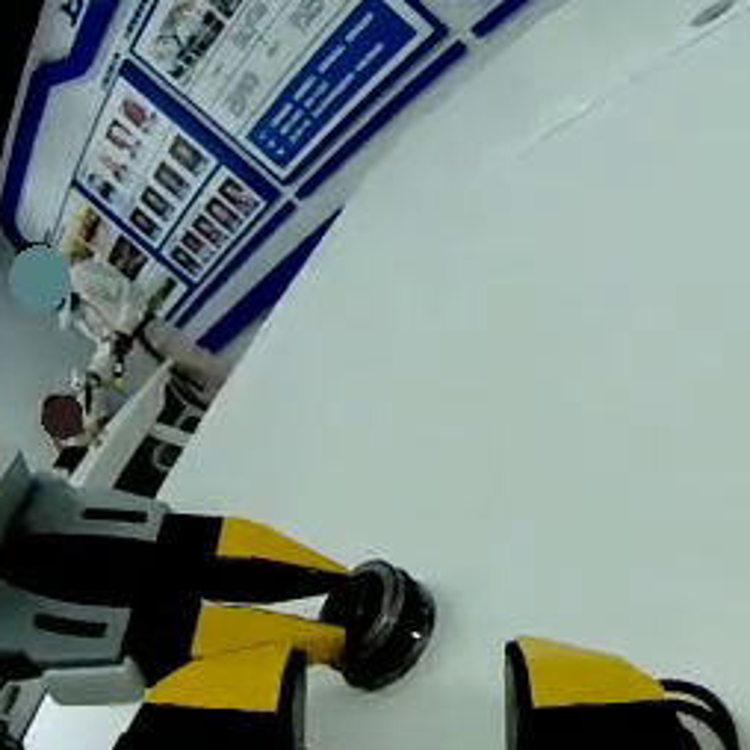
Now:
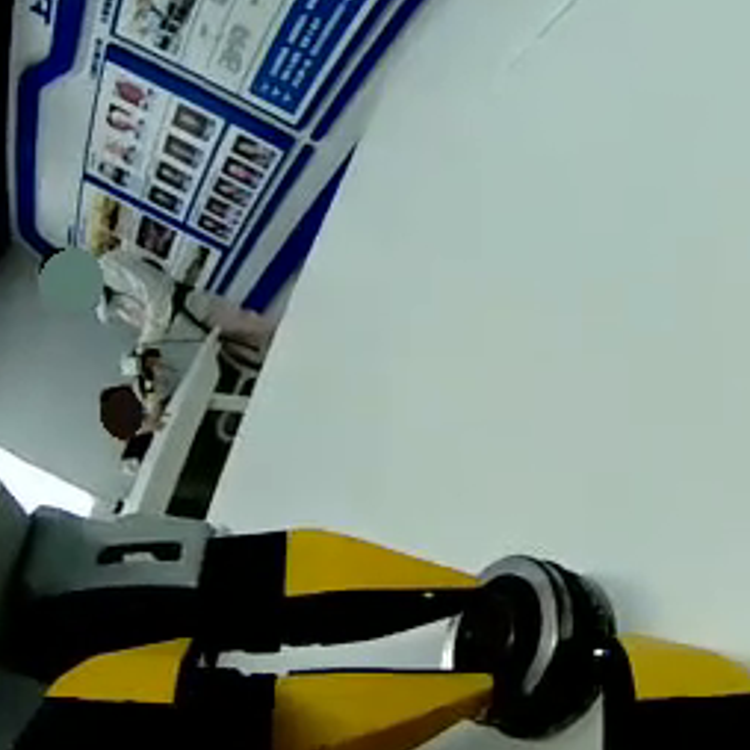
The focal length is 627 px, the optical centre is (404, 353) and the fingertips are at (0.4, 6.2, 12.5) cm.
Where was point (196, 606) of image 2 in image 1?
[152, 555]
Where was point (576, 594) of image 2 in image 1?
[410, 593]
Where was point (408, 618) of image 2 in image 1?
[296, 586]
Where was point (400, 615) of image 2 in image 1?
[291, 582]
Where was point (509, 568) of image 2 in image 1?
[371, 567]
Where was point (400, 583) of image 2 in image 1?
[295, 561]
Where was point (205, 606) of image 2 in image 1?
[158, 555]
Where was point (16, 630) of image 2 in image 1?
[11, 551]
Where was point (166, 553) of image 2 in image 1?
[135, 518]
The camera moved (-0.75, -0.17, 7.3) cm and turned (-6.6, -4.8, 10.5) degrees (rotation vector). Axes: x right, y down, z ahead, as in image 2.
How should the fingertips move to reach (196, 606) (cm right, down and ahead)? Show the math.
In image 1: (152, 555)
Lens distortion: significant, but it mostly cancels in the depth
With the camera's turn undone = (152, 555) rotated by (6.6, 4.8, -10.5) degrees = (250, 509)
Parallax in y = 509 - 606 = -97 px
Pixels from centre = 509 - 353 = 156 px
Depth = (focal length * move down - pixels from centre * move ahead) / parallax = (627 * (-0.17) - 156 * 7.3) / (-97) = (-106.59 - 1138.8) / (-97) = -1245.39 / (-97) = 12.8 cm
Right of the camera ≈ -4.8 cm
Down from the camera ≈ 5.8 cm
Offset = (right, down, depth) - fingertips = (-4.8, 5.8, 12.8) - (0.4, 6.2, 12.5) = (-5.2, -0.4, 0.3) cm
Is that point where the fingertips would close? no
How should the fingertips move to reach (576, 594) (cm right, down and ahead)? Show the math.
In image 1: (410, 593)
Lens distortion: significant, but it mostly cancels in the depth
With the camera's turn undone = (410, 593) rotated by (6.6, 4.8, -10.5) degrees = (497, 505)
Parallax in y = 505 - 594 = -89 px
Pixels from centre = 505 - 353 = 152 px
Depth = (focal length * move down - pixels from centre * move ahead) / parallax = (627 * (-0.17) - 152 * 7.3) / (-89) = (-106.59 - 1109.6) / (-89) = -1216.19 / (-89) = 13.7 cm
Right of the camera ≈ 4.1 cm
Down from the camera ≈ 5.7 cm
Offset = (right, down, depth) - fingertips = (4.1, 5.7, 13.7) - (0.4, 6.2, 12.5) = (3.7, -0.5, 1.2) cm
Is that point where the fingertips would close? maybe
